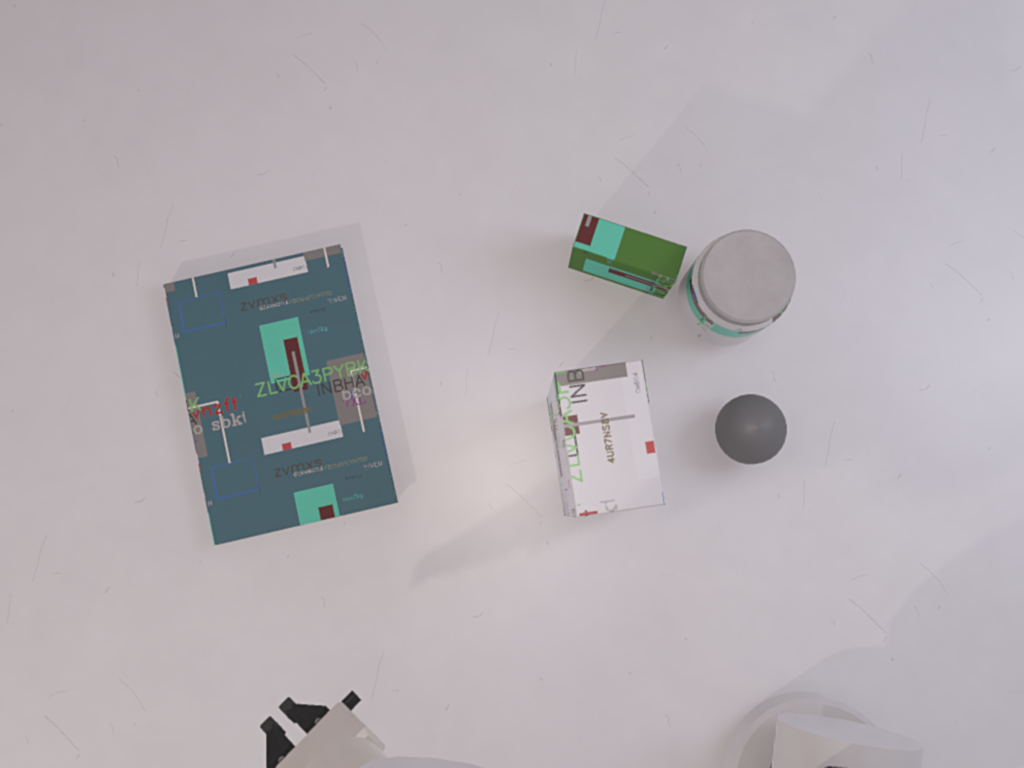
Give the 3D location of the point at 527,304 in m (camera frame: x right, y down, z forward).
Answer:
(0.013, -0.067, 0.871)

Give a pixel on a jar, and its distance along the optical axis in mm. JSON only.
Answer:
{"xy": [736, 287], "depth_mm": 771}

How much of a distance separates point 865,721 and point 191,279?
2.122 feet

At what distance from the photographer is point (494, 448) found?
857 millimetres

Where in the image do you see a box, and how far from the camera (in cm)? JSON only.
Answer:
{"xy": [604, 440], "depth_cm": 68.7}

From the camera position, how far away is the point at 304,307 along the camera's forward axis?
2.815 ft

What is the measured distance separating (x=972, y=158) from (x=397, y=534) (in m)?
0.585

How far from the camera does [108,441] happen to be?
0.858 meters

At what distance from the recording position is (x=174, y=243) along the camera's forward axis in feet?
2.882

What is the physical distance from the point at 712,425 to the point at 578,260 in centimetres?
17.7

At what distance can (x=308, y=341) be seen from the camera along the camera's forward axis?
0.855m

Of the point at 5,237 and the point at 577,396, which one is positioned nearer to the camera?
the point at 577,396

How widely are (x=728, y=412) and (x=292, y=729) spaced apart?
0.432m

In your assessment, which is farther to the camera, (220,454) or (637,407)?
(220,454)

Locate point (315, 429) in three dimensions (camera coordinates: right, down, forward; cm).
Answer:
(-16.1, 3.7, 84.6)

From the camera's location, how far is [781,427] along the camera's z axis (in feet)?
2.654

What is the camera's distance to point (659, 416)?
86.0 centimetres

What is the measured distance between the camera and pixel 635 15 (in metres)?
0.902

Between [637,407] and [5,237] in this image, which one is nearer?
[637,407]
